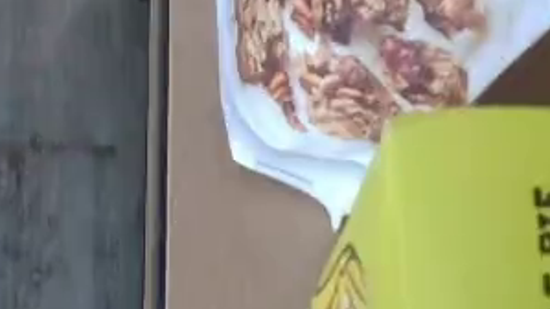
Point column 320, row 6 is 7.3 cm above the table.
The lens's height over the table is 27.7 cm.
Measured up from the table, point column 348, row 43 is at 7.2 cm.
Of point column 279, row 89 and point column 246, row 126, point column 279, row 89 is higher.
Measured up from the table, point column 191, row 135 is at 0.0 cm.
